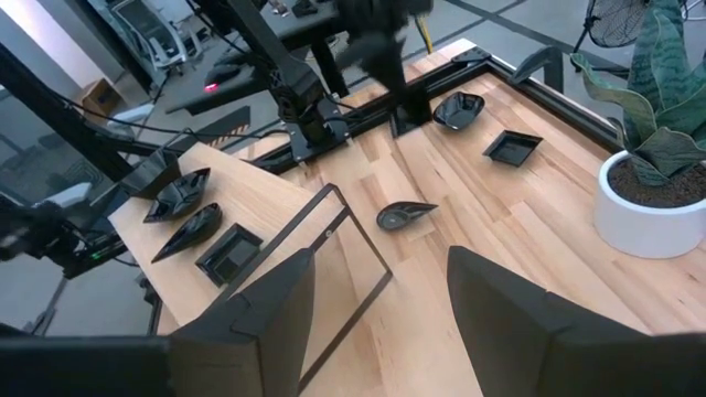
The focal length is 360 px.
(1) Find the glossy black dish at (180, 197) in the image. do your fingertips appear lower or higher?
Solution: lower
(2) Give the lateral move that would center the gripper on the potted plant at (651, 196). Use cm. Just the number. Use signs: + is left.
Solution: -27.7
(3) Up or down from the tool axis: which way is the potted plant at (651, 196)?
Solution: down
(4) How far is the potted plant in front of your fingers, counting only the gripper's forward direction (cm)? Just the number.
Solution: 22.3
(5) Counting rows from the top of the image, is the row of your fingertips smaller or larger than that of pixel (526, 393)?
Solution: smaller
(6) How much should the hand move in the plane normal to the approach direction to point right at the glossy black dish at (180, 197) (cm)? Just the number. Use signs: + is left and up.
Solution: [24.1, -10.9]
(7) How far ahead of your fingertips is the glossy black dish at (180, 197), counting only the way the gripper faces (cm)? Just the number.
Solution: 35.6
